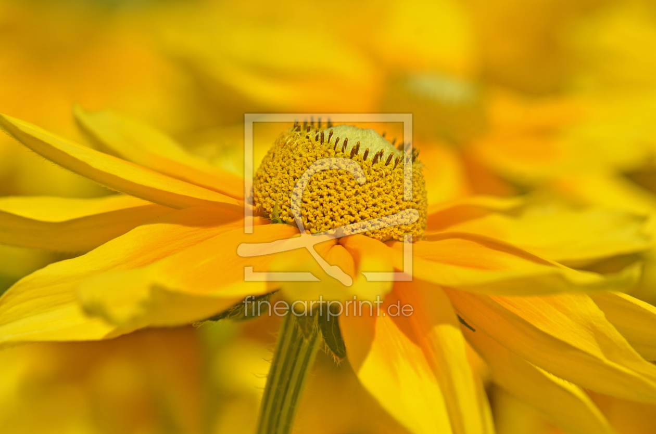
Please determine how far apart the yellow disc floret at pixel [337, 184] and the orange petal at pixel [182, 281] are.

Roughly 2.6 cm

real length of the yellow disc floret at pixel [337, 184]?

Roughly 2.0 cm

